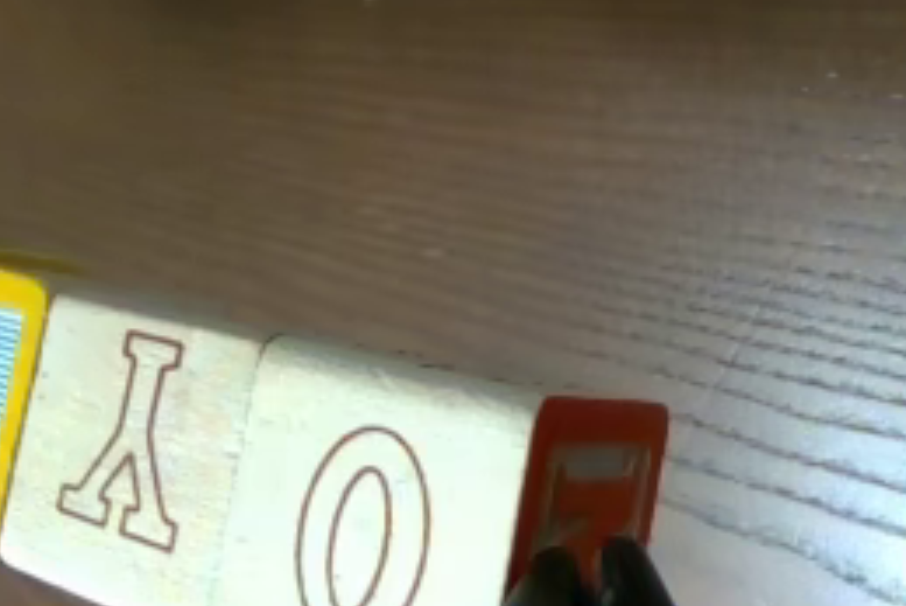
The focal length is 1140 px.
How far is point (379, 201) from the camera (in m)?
0.258
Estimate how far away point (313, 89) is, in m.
0.264
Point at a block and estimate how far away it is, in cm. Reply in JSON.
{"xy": [120, 492], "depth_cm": 11.6}
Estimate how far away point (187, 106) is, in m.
0.289
